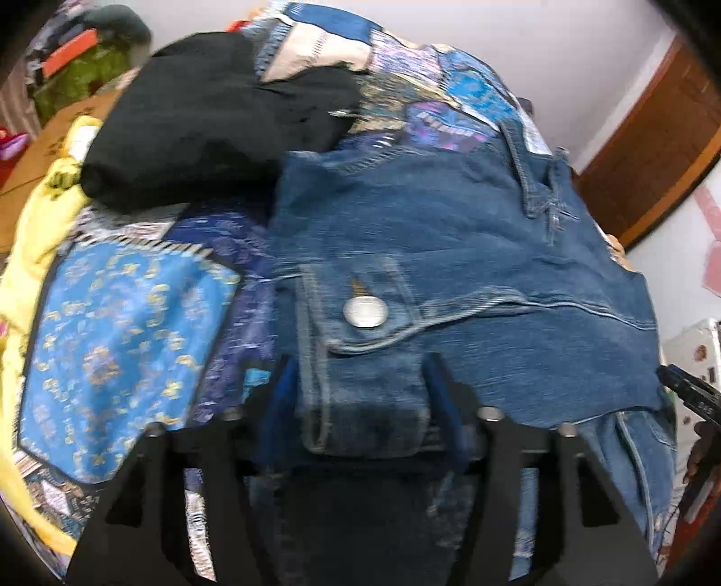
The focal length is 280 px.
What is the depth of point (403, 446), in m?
0.100
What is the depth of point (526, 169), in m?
0.214
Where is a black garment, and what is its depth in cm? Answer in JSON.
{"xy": [203, 117], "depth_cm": 15.0}
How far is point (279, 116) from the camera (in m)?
0.197
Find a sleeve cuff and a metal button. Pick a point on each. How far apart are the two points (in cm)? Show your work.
Sleeve cuff: pixel (365, 352), depth ≈ 12.0 cm
Metal button: pixel (365, 312), depth ≈ 12.9 cm
Difference in the image plane ≈ 1.7 cm
Depth difference = 12.9 − 12.0 = 0.9 cm
Total distance = √(difference in the image plane² + depth difference²) = √(1.7² + 0.9²) = 1.9 cm
